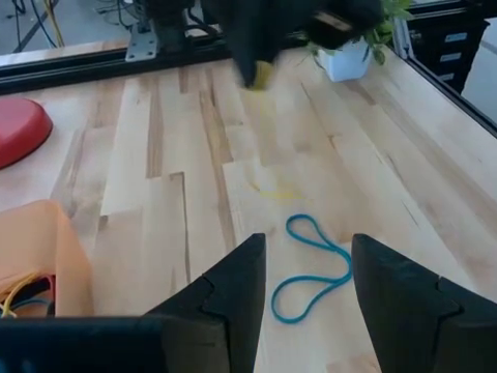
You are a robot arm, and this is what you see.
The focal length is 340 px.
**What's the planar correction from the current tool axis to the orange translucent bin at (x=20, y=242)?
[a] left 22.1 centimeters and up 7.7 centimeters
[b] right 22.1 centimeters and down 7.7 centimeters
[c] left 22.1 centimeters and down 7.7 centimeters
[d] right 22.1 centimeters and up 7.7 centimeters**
c

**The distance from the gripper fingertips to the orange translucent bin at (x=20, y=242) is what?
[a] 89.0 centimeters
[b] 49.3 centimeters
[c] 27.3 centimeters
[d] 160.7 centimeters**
c

